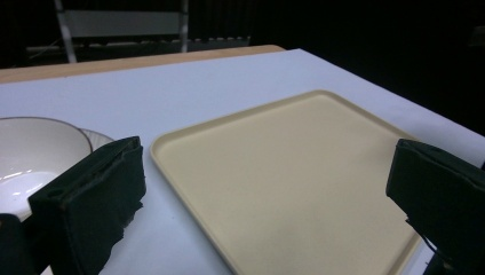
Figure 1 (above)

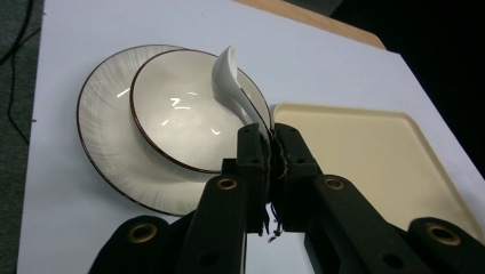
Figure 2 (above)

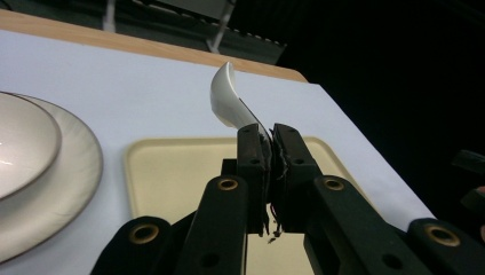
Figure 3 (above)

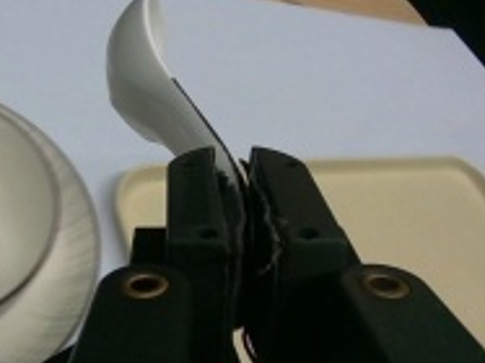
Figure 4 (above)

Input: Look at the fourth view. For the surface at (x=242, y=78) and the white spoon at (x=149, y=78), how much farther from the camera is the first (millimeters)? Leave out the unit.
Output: 344
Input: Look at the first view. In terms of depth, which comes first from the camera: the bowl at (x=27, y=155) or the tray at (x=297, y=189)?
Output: bowl
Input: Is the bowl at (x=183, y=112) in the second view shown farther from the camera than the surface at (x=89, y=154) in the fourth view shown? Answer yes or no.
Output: no
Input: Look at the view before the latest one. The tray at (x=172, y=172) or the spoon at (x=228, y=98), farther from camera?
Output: tray
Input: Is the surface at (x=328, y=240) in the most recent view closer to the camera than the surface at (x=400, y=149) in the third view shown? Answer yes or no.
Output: yes
